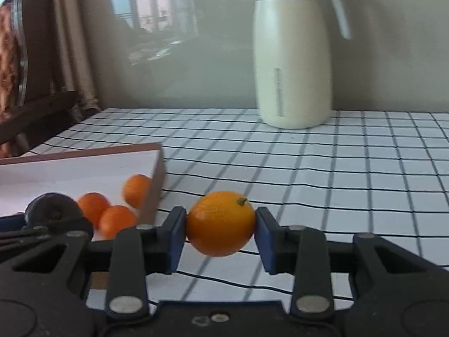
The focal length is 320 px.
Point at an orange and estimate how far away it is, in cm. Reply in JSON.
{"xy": [220, 222], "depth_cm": 13.0}
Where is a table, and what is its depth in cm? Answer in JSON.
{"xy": [399, 173], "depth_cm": 35.5}
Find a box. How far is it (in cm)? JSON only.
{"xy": [67, 169], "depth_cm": 42.6}
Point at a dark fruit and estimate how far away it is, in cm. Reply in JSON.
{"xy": [51, 210], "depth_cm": 18.2}
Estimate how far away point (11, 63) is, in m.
0.662
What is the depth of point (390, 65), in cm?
54.6
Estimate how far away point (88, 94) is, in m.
0.817
